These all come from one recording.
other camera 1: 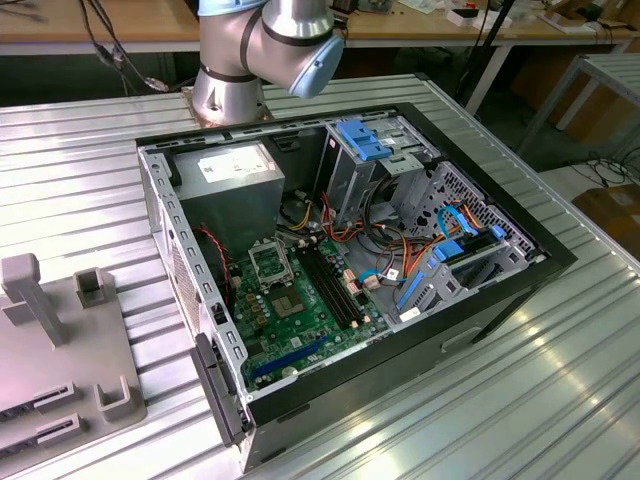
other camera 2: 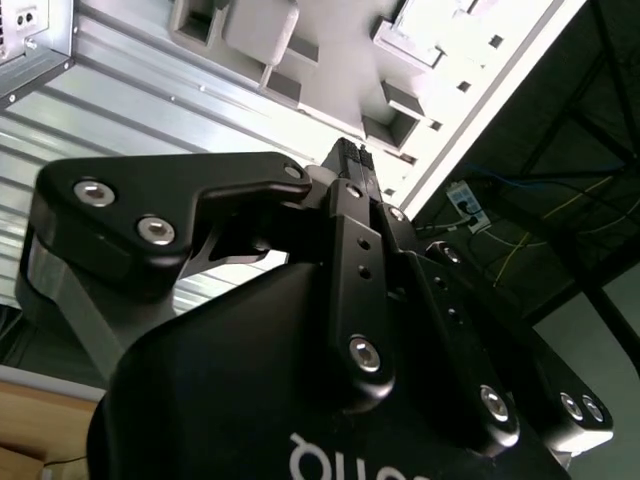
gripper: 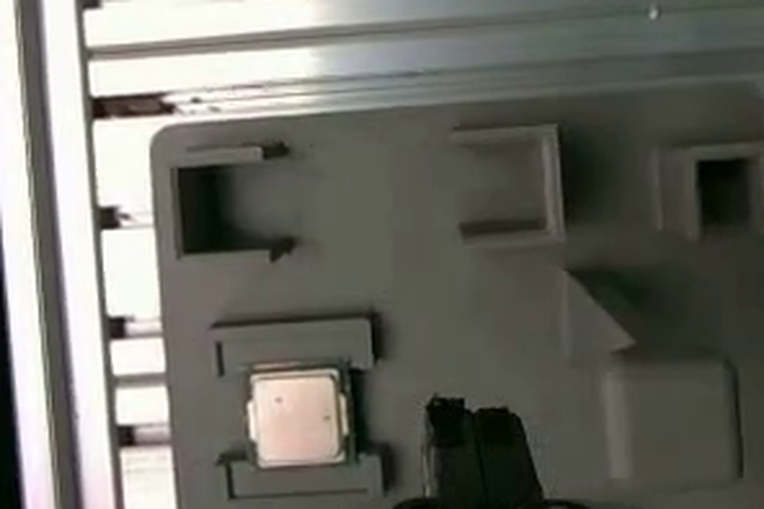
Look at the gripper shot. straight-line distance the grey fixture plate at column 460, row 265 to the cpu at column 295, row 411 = 76 mm.
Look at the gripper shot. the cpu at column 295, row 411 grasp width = 34 mm.
